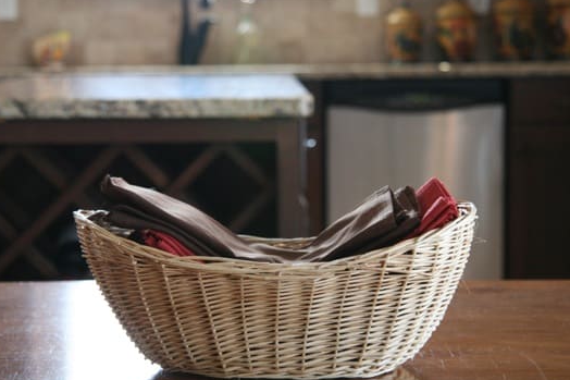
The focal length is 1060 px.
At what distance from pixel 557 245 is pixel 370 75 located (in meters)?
0.96

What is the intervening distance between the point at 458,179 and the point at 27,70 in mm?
1869

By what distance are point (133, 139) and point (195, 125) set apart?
0.13m

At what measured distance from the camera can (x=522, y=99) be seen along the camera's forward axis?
3986 mm

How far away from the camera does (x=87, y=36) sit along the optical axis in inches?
187

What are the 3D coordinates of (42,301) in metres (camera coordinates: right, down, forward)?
(-0.24, 0.11, 1.06)

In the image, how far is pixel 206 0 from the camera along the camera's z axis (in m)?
4.46

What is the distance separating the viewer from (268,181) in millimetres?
2304

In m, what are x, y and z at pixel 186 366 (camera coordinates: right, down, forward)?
(-0.07, 0.13, 0.80)

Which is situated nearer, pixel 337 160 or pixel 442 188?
pixel 442 188

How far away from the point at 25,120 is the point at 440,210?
1.60 m

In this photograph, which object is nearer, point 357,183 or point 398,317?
point 398,317

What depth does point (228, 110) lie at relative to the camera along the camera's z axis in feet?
7.17

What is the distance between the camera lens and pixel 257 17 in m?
4.73

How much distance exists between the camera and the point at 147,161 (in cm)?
227

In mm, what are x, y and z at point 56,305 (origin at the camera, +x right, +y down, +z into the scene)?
(-224, 113, 1038)

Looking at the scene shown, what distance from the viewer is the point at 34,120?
2.24 metres

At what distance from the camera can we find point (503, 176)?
406cm

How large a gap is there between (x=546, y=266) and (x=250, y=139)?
2.16 metres

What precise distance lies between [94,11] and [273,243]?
393 centimetres

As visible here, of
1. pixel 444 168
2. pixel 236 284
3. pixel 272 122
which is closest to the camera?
pixel 236 284

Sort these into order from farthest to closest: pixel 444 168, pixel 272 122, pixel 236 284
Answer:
pixel 444 168 > pixel 272 122 > pixel 236 284
